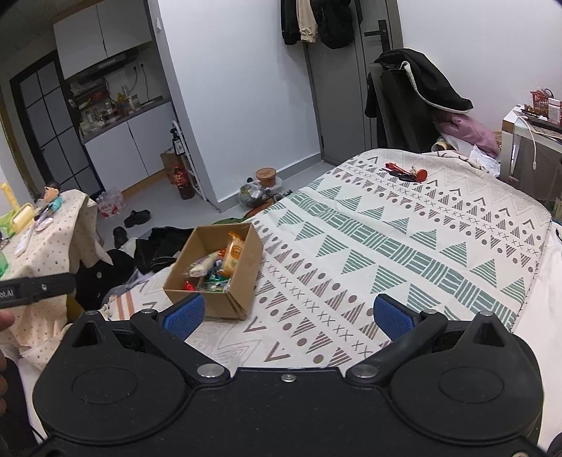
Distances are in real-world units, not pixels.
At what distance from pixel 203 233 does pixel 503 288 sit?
668mm

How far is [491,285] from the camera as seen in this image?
0.383m

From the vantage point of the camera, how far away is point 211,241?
614mm

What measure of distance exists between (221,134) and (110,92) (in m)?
1.835

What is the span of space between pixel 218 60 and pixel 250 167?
0.724 metres

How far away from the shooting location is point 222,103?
1.364 meters

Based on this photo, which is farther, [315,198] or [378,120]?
[378,120]

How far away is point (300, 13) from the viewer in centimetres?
110.1

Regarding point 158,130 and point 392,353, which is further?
point 158,130

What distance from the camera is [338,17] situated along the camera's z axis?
1039 mm

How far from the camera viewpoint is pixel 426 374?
0.163 ft

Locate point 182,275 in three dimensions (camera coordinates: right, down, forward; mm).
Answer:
(-224, 94, 521)

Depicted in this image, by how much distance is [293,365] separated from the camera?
0.376 meters

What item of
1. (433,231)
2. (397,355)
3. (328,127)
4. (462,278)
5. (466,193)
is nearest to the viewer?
(397,355)

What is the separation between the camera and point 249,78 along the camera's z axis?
137.9 cm

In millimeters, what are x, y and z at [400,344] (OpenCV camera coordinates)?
(33, 33, 67)

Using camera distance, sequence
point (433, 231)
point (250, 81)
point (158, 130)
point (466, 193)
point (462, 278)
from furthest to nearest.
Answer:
point (158, 130), point (250, 81), point (466, 193), point (433, 231), point (462, 278)

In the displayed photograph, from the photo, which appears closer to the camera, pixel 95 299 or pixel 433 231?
pixel 433 231

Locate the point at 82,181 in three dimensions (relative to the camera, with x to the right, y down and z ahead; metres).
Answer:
(-2.308, -0.548, 2.231)

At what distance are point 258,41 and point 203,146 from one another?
0.742 meters

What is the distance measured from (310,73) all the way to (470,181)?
1.393 m

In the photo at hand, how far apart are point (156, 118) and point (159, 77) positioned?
2.168 ft

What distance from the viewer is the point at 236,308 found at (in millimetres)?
452
